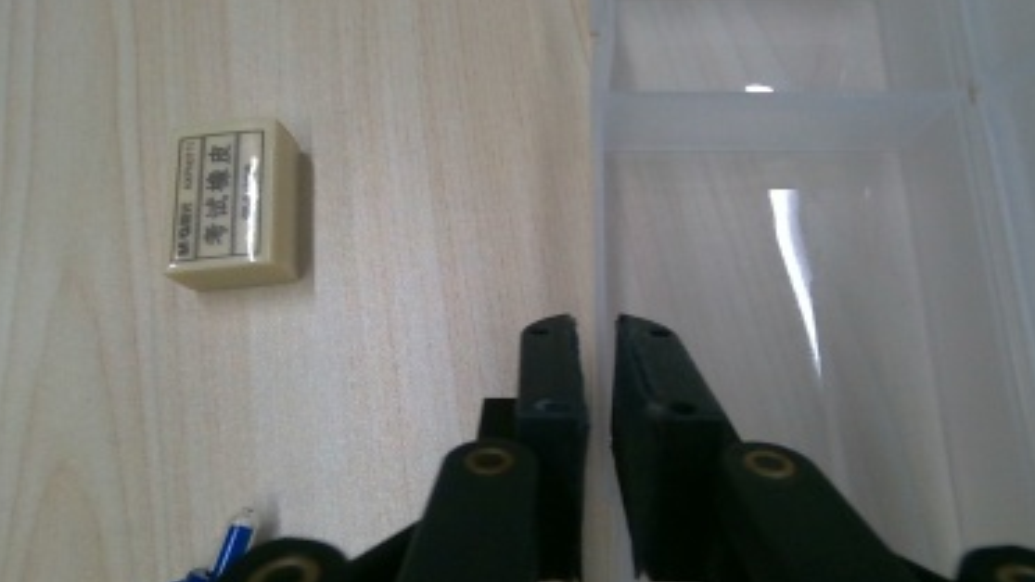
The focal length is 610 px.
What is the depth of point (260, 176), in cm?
12.0
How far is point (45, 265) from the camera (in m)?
0.130
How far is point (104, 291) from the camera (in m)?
0.128
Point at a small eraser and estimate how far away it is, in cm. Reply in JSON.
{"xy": [232, 218], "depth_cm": 11.8}
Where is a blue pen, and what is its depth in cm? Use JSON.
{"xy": [240, 530], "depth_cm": 11.2}
